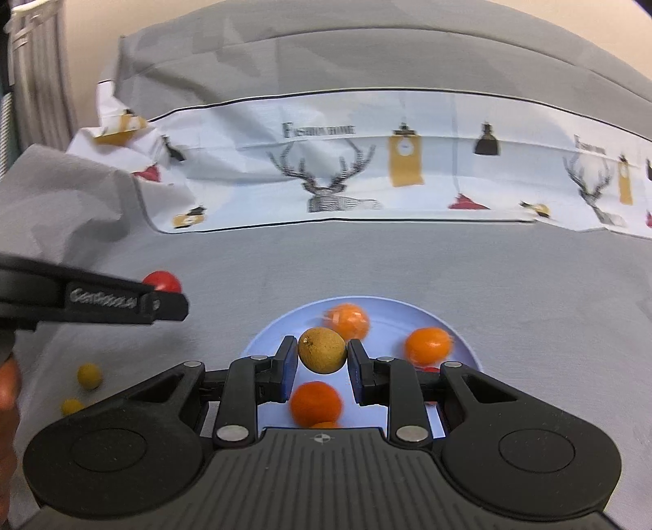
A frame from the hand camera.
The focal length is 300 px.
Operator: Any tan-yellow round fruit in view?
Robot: Yep
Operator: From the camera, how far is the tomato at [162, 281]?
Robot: 179mm
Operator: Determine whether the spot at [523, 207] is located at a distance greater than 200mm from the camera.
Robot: Yep
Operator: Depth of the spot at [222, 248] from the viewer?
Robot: 413mm
